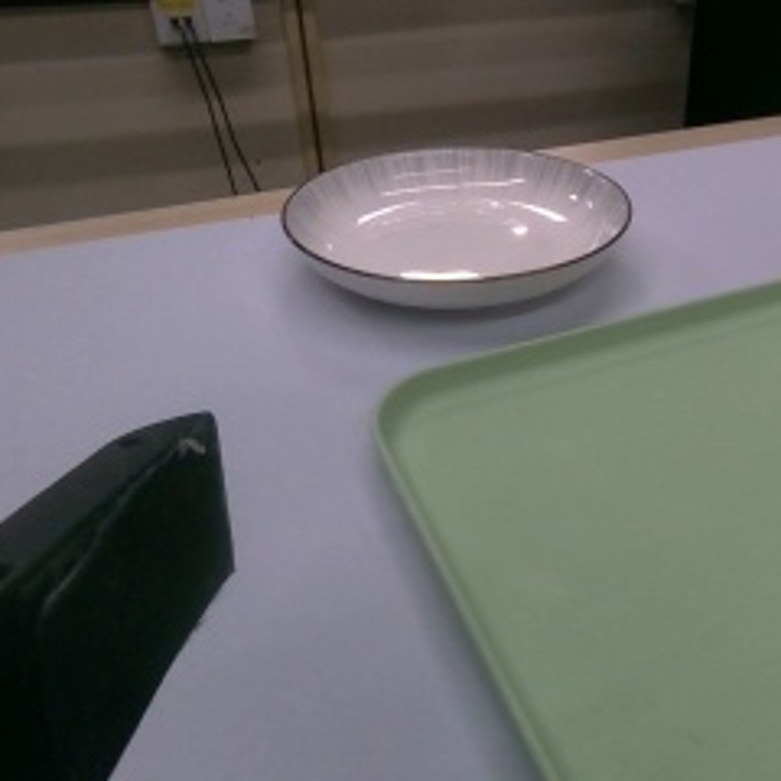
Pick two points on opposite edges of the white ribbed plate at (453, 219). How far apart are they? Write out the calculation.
Physical size ≈ 17.2 cm
Opposite edges: (284, 229), (626, 229)
Apparent size = 626 - 284 = 342 px
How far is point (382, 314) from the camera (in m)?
0.342
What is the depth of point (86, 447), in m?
0.263
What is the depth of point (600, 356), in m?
0.304
